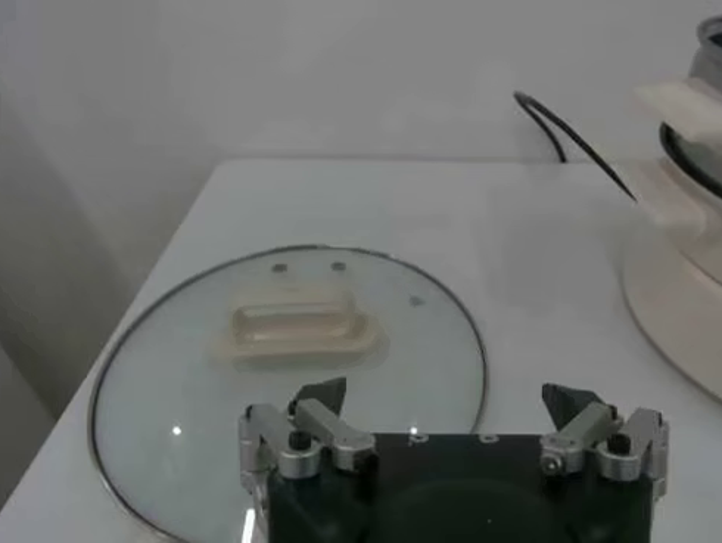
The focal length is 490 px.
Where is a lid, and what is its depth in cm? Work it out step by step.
Pixel: (301, 316)
Edge pixels: (97, 464), (453, 296)
Apparent size = sqrt((453 - 97)^2 + (464 - 296)^2) = 394 px
Real size: about 28.2 cm
Depth = focal length * real size / apparent size = 490 * 28.2 / 394 = 35.1 cm
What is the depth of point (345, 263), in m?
0.46
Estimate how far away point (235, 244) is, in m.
0.49
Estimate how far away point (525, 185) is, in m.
0.60
